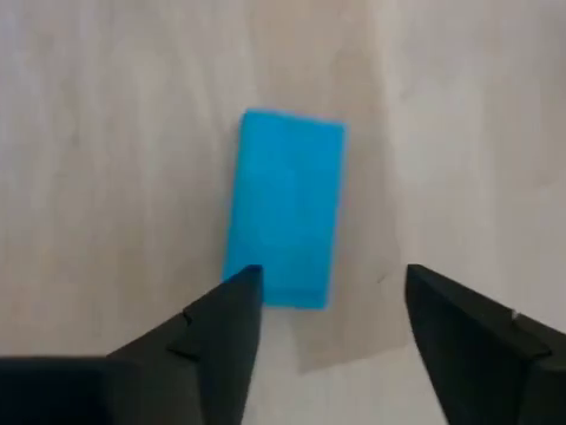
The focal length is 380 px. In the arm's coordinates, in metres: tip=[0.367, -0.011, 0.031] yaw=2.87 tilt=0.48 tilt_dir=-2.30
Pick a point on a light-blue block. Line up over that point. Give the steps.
Light-blue block: pixel (285, 207)
Spot straight below the gripper: (316, 274)
Gap right in the picture: about -0.010 m
Gap up in the picture: about 0.022 m
Picture right, in the arm's axes = (cos(yaw), sin(yaw)) = (cos(2.87), sin(2.87)) = (-0.963, 0.268)
Picture up, in the arm's axes = (-sin(yaw), cos(yaw)) = (-0.268, -0.963)
Move = gap right * picture right + gap up * picture up = -0.010 * (-0.963, 0.268) + 0.022 * (-0.268, -0.963) = (0.004, -0.024) m
Goal = tip + move = (0.367, -0.011) + (0.004, -0.024) = (0.371, -0.035) m
Distance to move = sqrt(0.004^2 + (-0.024)^2) = 0.024 m
Lined up to begin with (within 0.02 m)? 0.024 >= 0.02, so no
